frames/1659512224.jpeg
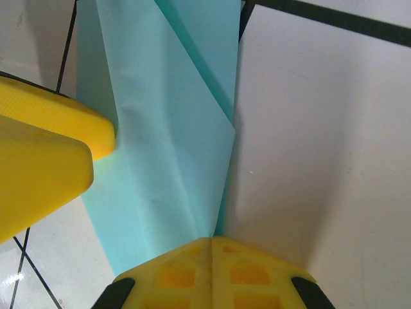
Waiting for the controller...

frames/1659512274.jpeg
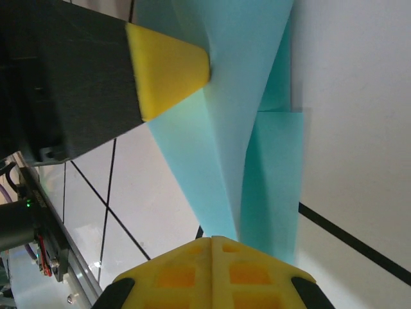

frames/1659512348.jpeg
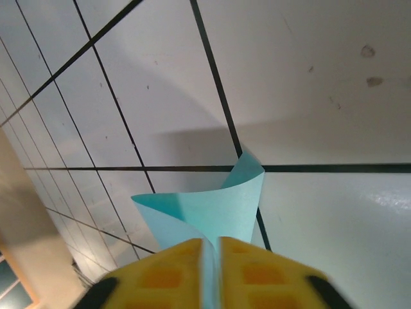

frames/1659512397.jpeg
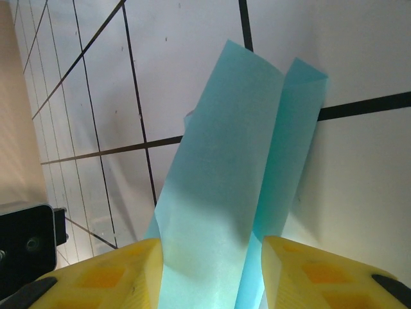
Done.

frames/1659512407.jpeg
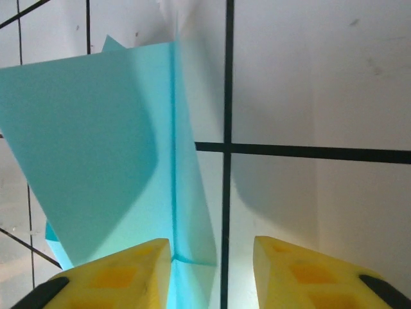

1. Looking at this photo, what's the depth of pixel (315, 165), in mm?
The photo places pixel (315, 165) at a depth of 88 mm.
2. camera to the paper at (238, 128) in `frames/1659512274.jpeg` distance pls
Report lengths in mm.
The paper at (238, 128) in `frames/1659512274.jpeg` lies at roughly 112 mm from the camera.
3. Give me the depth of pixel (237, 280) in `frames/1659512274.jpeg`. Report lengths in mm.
The distance between the lens and pixel (237, 280) in `frames/1659512274.jpeg` is 72 mm.
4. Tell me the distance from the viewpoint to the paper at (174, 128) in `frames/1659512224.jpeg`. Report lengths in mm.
From the lens, the paper at (174, 128) in `frames/1659512224.jpeg` is about 97 mm away.
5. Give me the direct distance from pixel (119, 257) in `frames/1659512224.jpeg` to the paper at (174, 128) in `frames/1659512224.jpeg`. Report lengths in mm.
Going straight from pixel (119, 257) in `frames/1659512224.jpeg` to the paper at (174, 128) in `frames/1659512224.jpeg` covers 75 mm.
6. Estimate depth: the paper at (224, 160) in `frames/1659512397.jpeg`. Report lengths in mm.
From the lens, the paper at (224, 160) in `frames/1659512397.jpeg` is about 89 mm away.
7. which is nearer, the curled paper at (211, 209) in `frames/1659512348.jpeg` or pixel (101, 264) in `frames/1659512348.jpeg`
Comparing the curled paper at (211, 209) in `frames/1659512348.jpeg` and pixel (101, 264) in `frames/1659512348.jpeg`, the smaller distance from the camera belongs to the curled paper at (211, 209) in `frames/1659512348.jpeg`.
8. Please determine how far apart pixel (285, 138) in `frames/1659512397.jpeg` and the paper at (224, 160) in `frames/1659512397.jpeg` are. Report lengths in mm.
A straight line from pixel (285, 138) in `frames/1659512397.jpeg` to the paper at (224, 160) in `frames/1659512397.jpeg` would be 24 mm long.
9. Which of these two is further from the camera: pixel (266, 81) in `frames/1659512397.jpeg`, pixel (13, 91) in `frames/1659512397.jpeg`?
Of pixel (266, 81) in `frames/1659512397.jpeg` and pixel (13, 91) in `frames/1659512397.jpeg`, the more distant from the viewpoint is pixel (13, 91) in `frames/1659512397.jpeg`.
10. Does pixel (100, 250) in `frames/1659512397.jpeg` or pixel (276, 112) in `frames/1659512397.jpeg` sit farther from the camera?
Of pixel (100, 250) in `frames/1659512397.jpeg` and pixel (276, 112) in `frames/1659512397.jpeg`, the one with the larger depth is pixel (100, 250) in `frames/1659512397.jpeg`.
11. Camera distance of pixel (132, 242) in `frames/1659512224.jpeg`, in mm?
In camera coordinates, pixel (132, 242) in `frames/1659512224.jpeg` has a depth of 121 mm.
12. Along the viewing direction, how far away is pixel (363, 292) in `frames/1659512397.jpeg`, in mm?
The camera sees pixel (363, 292) in `frames/1659512397.jpeg` at a depth of 57 mm.
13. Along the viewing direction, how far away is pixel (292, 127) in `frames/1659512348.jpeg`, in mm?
Seen from the camera, pixel (292, 127) in `frames/1659512348.jpeg` lies at a depth of 108 mm.
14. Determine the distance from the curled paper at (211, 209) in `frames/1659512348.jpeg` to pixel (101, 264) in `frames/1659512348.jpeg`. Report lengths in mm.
Between the curled paper at (211, 209) in `frames/1659512348.jpeg` and pixel (101, 264) in `frames/1659512348.jpeg`, the distance is 420 mm.
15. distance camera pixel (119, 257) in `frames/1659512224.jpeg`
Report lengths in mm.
Pixel (119, 257) in `frames/1659512224.jpeg` has a depth from the camera of 128 mm.
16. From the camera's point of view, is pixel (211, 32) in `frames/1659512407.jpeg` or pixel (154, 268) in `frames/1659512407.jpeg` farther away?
Out of pixel (154, 268) in `frames/1659512407.jpeg` and pixel (211, 32) in `frames/1659512407.jpeg`, the one further from the camera is pixel (211, 32) in `frames/1659512407.jpeg`.
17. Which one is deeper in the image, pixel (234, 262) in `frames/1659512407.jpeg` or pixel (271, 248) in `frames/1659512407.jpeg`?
Comparing pixel (271, 248) in `frames/1659512407.jpeg` with pixel (234, 262) in `frames/1659512407.jpeg`, the object at greater depth is pixel (234, 262) in `frames/1659512407.jpeg`.
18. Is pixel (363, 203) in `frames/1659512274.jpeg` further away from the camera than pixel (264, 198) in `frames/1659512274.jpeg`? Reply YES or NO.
NO.
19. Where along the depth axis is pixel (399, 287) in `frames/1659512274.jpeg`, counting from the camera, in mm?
The camera depth at pixel (399, 287) in `frames/1659512274.jpeg` is 78 mm.
